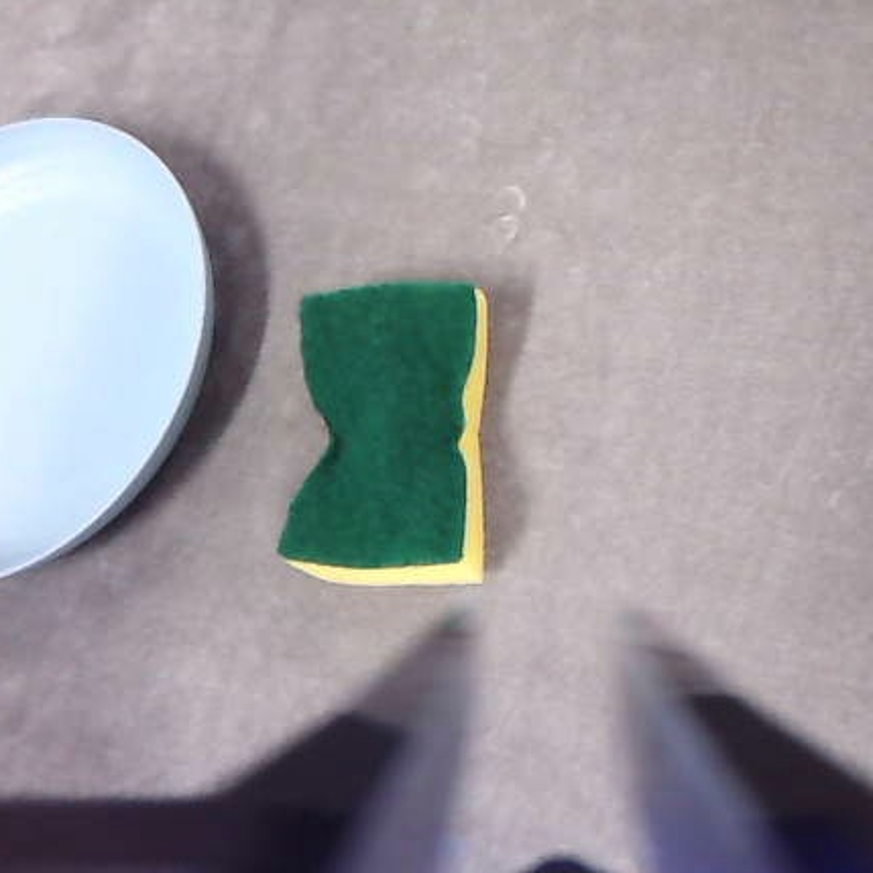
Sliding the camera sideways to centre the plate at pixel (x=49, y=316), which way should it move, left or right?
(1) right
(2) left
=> 2
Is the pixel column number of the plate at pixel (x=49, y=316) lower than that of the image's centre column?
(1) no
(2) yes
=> 2
